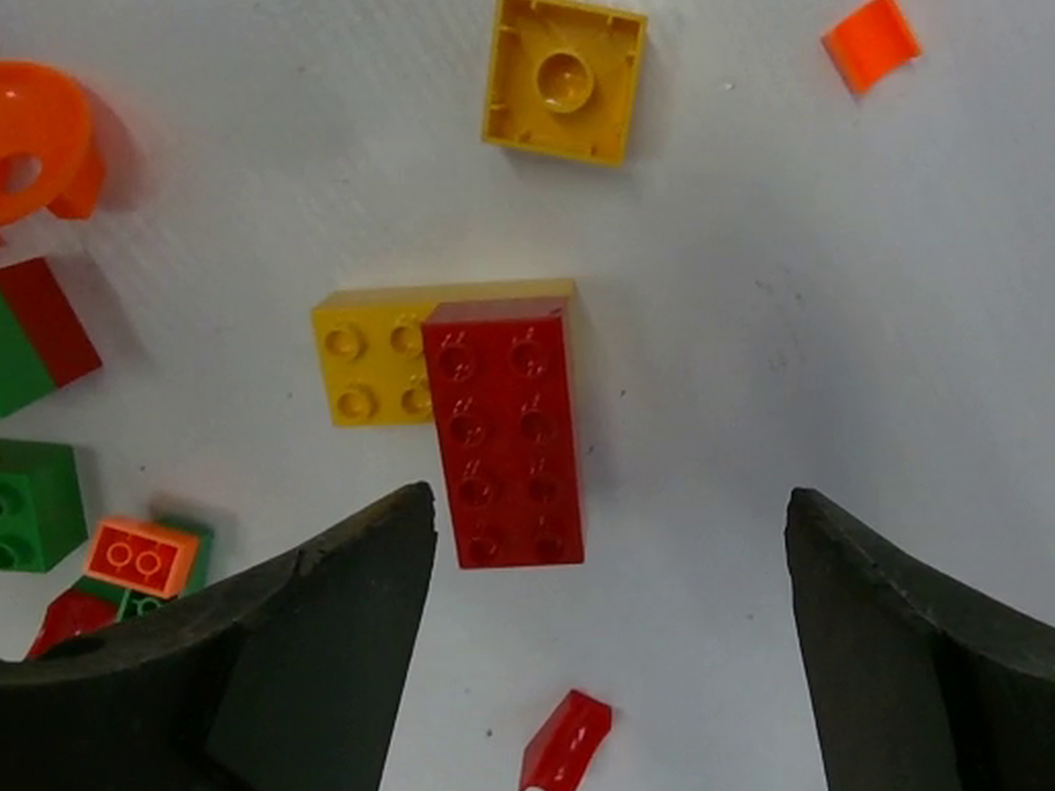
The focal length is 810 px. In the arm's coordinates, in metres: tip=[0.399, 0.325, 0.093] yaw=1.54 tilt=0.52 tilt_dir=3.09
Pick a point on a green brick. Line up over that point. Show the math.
Green brick: pixel (27, 522)
Where the gripper would land: (616, 374)
Offset right in the picture ~ -0.160 m
Offset up in the picture ~ -0.036 m
Picture right, in the arm's axes = (cos(yaw), sin(yaw)) = (cos(1.54), sin(1.54)) = (0.031, 1.000)
Picture up, in the arm's axes = (-sin(yaw), cos(yaw)) = (-1.000, 0.031)
Move = offset right * picture right + offset up * picture up = -0.160 * (0.031, 1.000) + (-0.036) * (-1.000, 0.031) = (0.031, -0.161) m
New position = tip + move = (0.399, 0.325) + (0.031, -0.161) = (0.430, 0.164) m
Distance to move = sqrt(0.031**2 + (-0.161)**2) = 0.164 m
Lined up to begin with (within 0.02 m)? 0.164 >= 0.02, so no
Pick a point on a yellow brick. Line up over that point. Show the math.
Yellow brick: pixel (567, 60)
Where the gripper would land: (616, 374)
Offset right in the picture ~ -0.009 m
Offset up in the picture ~ 0.079 m
Picture right, in the arm's axes = (cos(yaw), sin(yaw)) = (cos(1.54), sin(1.54)) = (0.031, 1.000)
Picture up, in the arm's axes = (-sin(yaw), cos(yaw)) = (-1.000, 0.031)
Move = offset right * picture right + offset up * picture up = -0.009 * (0.031, 1.000) + 0.079 * (-1.000, 0.031) = (-0.079, -0.007) m
New position = tip + move = (0.399, 0.325) + (-0.079, -0.007) = (0.320, 0.318) m
Distance to move = sqrt((-0.079)**2 + (-0.007)**2) = 0.079 m
Lined up to begin with (within 0.02 m)? 0.079 >= 0.02, so no
